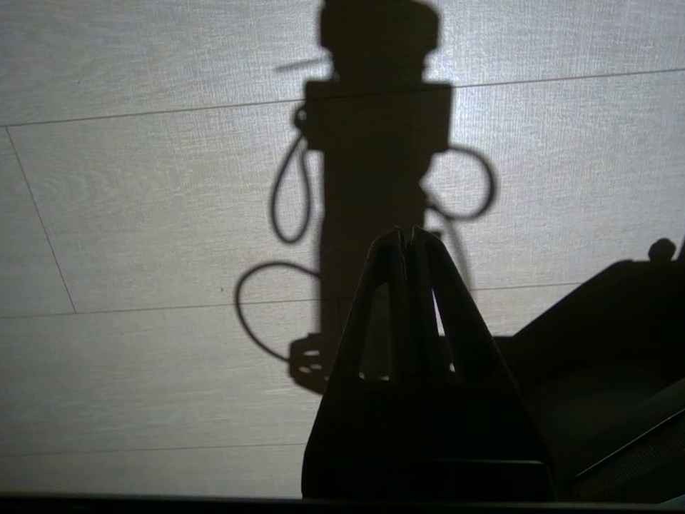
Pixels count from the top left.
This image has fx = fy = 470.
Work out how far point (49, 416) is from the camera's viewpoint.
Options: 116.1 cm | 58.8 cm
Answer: 58.8 cm
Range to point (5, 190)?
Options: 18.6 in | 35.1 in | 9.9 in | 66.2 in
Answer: 18.6 in
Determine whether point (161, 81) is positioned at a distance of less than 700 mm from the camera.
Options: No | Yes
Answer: Yes
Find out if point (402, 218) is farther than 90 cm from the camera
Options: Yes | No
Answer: No
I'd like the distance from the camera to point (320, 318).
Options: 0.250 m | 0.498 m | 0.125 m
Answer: 0.498 m
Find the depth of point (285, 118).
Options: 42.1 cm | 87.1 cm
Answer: 42.1 cm
